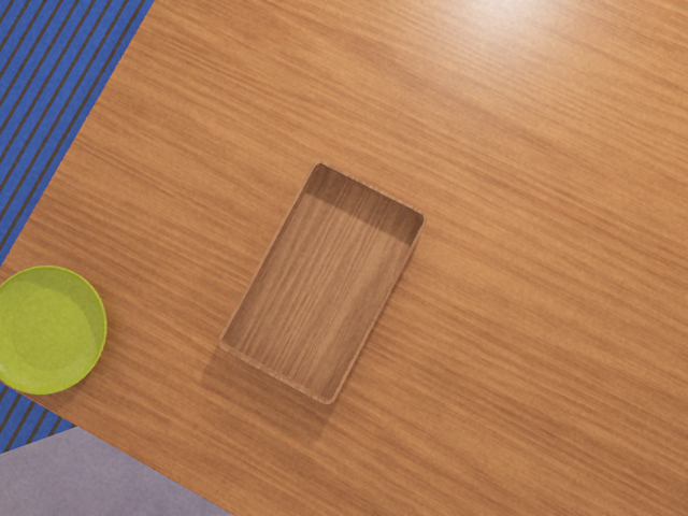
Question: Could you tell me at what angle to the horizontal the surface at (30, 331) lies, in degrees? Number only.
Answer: 0

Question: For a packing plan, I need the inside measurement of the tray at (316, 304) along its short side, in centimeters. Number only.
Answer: 15

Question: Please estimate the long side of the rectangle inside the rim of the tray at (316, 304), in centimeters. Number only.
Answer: 25

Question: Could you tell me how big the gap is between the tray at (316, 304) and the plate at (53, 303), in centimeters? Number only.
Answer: 14

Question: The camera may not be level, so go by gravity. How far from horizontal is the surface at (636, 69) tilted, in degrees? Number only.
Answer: 0

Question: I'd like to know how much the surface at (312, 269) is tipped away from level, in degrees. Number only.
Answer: 0

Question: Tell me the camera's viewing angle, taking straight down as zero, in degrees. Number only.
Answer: 6

